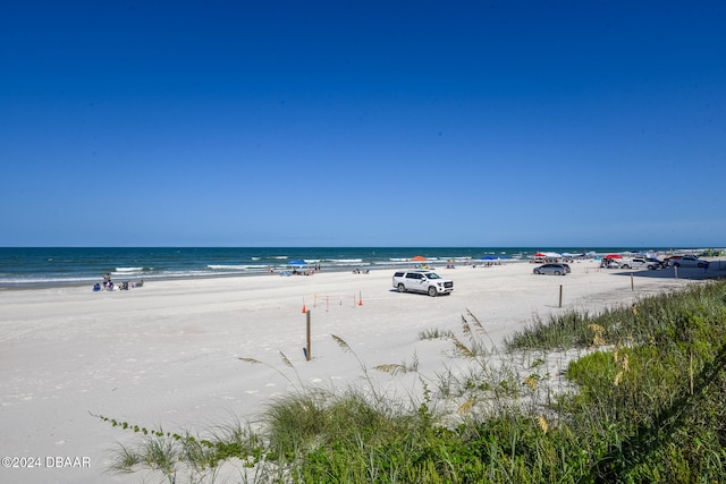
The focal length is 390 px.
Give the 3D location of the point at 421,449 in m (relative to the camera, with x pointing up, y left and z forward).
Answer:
(-2.22, -0.62, 4.21)

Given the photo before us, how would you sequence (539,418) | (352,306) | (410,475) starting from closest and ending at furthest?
(410,475)
(539,418)
(352,306)

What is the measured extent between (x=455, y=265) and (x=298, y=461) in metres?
69.9

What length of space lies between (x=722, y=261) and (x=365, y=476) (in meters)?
88.8

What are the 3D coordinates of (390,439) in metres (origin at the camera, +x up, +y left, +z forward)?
(-2.17, -0.31, 4.34)

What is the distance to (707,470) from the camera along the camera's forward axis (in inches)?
113

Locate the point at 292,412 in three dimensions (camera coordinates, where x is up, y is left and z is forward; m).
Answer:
(-2.53, 1.05, 5.86)

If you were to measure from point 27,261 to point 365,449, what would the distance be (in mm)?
98161

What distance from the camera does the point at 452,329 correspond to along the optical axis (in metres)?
15.2

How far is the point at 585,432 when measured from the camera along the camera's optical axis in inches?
154

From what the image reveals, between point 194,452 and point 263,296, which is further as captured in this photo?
point 263,296

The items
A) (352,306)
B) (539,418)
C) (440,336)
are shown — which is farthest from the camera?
(352,306)

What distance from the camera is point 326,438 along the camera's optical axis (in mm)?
5184

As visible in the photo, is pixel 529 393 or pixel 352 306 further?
pixel 352 306

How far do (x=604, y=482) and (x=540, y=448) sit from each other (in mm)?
566

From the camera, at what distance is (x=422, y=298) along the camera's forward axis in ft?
83.3

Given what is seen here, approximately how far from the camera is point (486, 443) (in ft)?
13.1

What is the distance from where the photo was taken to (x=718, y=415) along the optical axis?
353 centimetres

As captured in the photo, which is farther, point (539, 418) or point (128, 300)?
point (128, 300)

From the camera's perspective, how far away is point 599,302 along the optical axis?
862 inches

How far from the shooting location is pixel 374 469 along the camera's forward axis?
3682 mm

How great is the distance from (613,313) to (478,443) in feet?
33.8

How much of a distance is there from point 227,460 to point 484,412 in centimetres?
344
